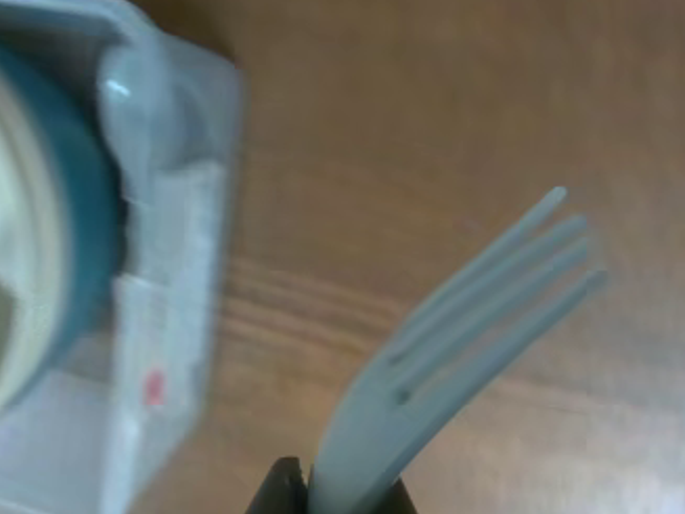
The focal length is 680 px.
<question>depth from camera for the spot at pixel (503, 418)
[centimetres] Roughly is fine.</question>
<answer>29 cm from the camera.</answer>
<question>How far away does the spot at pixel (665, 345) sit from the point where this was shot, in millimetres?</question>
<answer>The spot at pixel (665, 345) sits about 267 mm away.</answer>
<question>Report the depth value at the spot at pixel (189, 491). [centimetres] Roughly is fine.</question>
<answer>Depth: 33 cm.</answer>
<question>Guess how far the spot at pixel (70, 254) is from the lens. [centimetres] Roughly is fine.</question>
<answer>Depth: 23 cm.</answer>
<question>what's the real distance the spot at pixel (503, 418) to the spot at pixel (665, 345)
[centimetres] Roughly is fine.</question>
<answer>They're about 7 cm apart.</answer>
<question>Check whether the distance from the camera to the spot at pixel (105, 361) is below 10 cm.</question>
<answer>No.</answer>
